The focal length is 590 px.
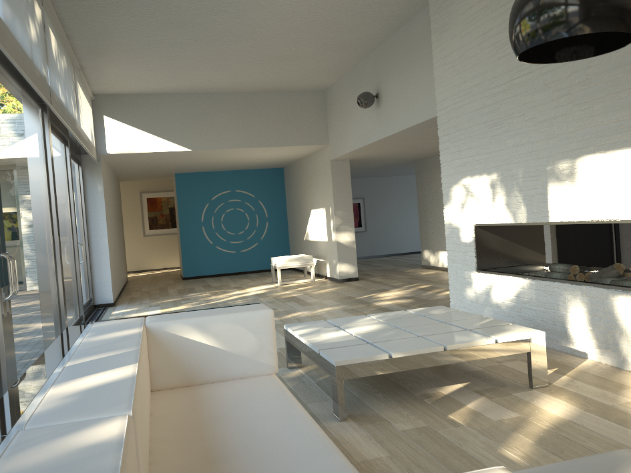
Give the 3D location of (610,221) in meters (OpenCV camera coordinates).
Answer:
(1.75, -0.09, 3.53)

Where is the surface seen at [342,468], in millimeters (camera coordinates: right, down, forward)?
(69, 603, 1538)

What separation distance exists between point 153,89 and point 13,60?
511cm

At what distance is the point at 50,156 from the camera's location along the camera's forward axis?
468 cm

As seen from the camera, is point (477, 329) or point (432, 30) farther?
point (432, 30)

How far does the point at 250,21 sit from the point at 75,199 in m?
3.52

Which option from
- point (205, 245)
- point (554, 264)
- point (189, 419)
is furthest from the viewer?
point (205, 245)

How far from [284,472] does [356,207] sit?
12833mm

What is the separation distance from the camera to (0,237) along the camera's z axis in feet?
9.67

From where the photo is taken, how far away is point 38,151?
4.39 m

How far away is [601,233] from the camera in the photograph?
7518 mm

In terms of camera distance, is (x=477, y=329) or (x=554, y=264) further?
(x=554, y=264)

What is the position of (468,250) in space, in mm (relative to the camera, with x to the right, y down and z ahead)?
(1322, 121, 5128)

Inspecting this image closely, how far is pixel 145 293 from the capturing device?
32.8 ft

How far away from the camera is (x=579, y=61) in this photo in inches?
144

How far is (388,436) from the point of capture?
273 centimetres

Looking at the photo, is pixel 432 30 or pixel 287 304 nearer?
pixel 432 30

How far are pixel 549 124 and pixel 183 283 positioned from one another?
8.59m

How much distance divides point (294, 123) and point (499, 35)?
16.6 ft

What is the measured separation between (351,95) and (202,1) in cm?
325

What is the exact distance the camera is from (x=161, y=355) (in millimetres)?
2421

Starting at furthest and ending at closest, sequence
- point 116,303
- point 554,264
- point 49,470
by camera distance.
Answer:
1. point 116,303
2. point 554,264
3. point 49,470

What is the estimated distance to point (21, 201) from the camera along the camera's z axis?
3.70m
